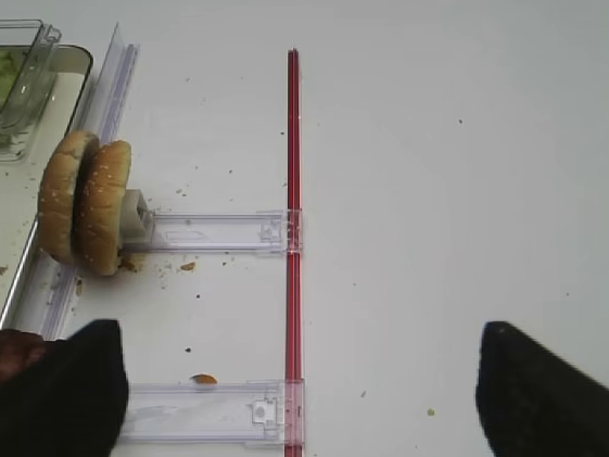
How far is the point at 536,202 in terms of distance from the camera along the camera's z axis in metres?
0.432

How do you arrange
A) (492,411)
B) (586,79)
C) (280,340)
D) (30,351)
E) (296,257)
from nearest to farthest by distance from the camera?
(492,411)
(30,351)
(280,340)
(296,257)
(586,79)

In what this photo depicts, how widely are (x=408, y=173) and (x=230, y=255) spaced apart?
16.6cm

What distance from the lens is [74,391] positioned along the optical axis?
3.79 inches

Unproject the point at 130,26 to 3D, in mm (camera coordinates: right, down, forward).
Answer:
(-184, -214, 559)

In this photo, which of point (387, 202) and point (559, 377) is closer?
point (559, 377)

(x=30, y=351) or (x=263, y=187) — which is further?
(x=263, y=187)

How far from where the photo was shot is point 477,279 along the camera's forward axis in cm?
38.9

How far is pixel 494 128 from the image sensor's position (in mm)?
481

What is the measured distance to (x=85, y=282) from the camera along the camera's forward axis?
0.380 meters

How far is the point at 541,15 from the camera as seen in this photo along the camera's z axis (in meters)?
0.585

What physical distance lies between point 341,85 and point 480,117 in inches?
5.26

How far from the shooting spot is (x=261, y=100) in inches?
19.57

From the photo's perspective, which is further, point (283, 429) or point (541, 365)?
point (283, 429)

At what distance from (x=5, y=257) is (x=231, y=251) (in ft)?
0.539

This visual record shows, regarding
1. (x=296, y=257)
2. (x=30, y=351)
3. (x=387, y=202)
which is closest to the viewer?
(x=30, y=351)

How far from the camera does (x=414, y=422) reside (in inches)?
12.99

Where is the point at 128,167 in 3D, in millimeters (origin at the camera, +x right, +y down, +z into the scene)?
(-115, -40, 346)

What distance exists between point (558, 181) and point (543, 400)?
0.399 meters

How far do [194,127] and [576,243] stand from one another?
33.0 cm

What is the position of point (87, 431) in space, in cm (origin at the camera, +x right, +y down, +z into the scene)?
(-4.1, 3.8, 10.2)

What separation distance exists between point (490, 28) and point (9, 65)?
0.476m

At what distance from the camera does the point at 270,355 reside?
35.2 centimetres
